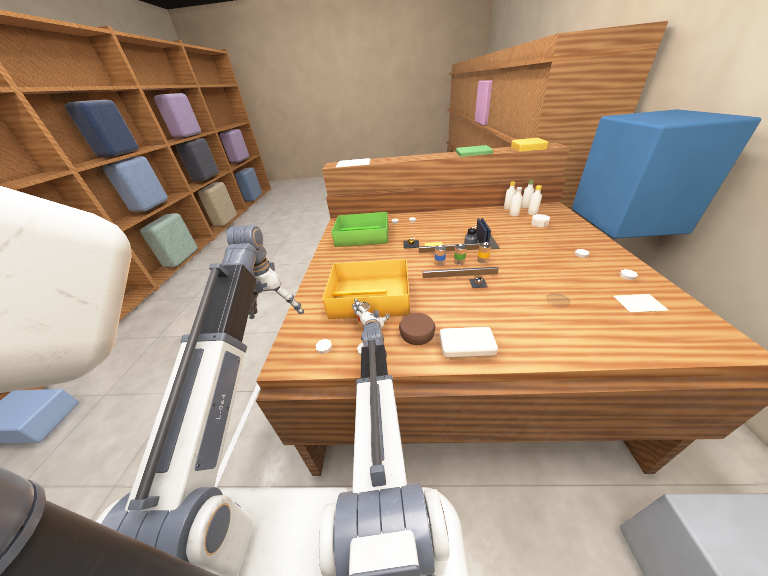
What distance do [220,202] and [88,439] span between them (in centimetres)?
362.9

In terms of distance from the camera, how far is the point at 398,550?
34.5 centimetres

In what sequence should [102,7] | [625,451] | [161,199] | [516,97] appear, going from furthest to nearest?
[102,7], [161,199], [516,97], [625,451]

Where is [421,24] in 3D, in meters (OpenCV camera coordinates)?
(0.705, -4.955, 5.227)

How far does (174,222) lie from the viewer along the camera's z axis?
3557 millimetres

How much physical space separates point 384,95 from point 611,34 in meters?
4.908

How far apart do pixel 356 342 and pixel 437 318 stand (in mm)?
368

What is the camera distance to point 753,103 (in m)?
1.460

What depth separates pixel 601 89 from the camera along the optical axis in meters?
2.055

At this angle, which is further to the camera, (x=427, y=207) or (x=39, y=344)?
(x=427, y=207)

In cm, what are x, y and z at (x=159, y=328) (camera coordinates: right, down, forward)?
(-219.0, 39.5, 271.1)

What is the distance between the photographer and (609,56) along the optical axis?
1944 millimetres

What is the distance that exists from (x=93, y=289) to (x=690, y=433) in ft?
5.664

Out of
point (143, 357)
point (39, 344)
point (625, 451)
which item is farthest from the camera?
point (143, 357)

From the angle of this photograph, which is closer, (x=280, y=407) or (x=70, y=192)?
(x=280, y=407)

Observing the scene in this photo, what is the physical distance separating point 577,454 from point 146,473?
191.7 centimetres

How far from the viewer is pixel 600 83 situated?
2034 mm

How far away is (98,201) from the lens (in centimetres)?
294.1

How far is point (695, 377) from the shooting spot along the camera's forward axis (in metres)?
0.953

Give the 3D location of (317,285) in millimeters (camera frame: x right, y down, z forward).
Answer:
(-361, -14, 1511)

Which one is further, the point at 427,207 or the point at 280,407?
the point at 427,207

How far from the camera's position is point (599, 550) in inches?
48.16

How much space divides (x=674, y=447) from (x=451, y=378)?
1175mm
